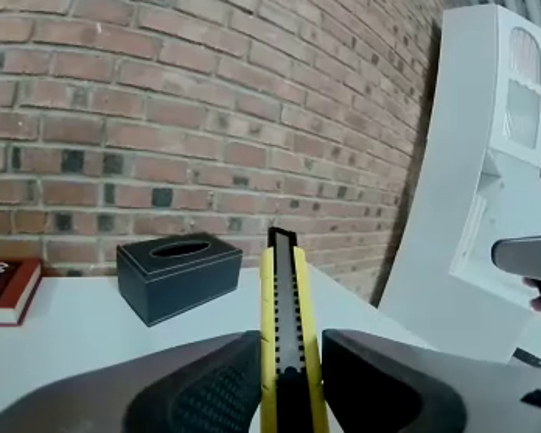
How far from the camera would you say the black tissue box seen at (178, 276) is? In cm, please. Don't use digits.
thirty-four centimetres
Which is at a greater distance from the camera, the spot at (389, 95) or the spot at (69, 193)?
the spot at (389, 95)
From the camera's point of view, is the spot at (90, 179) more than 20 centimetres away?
yes
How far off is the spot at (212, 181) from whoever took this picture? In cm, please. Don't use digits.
fifty-one centimetres
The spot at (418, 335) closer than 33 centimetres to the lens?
no
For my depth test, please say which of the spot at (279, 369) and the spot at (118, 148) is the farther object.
the spot at (118, 148)
